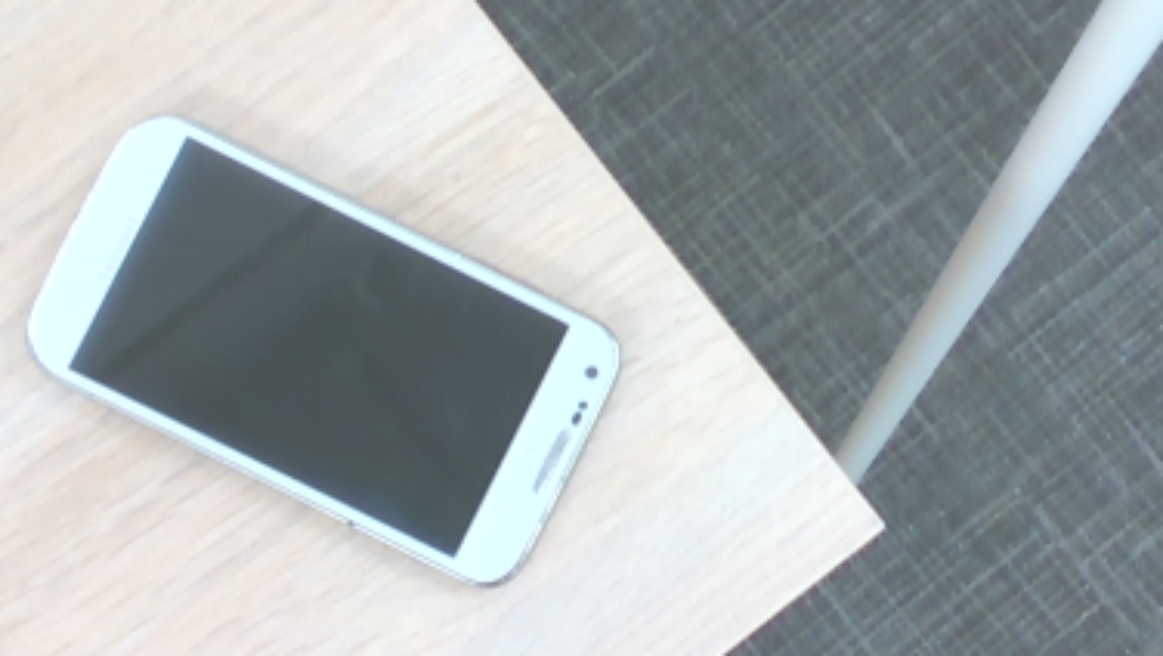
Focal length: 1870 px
Swinging the camera left or right would put the white phone farther from the centre of view. Which is it?
right
Which of the image's two halves, right or left, should you print if you want the white phone out of the print?
right
